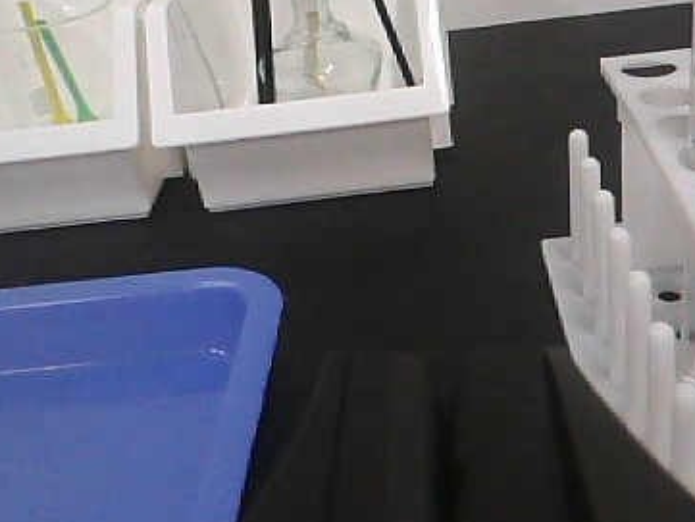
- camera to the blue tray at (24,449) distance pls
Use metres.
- Roughly 0.396 m from the viewpoint.
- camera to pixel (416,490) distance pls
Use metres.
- Roughly 0.086 m from the viewpoint.
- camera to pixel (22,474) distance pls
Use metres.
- Roughly 0.383 m from the viewpoint.
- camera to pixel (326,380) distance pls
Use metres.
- Roughly 0.108 m from the viewpoint.
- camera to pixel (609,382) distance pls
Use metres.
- Roughly 0.354 m from the viewpoint.
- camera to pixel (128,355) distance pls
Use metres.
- Roughly 0.430 m from the viewpoint.
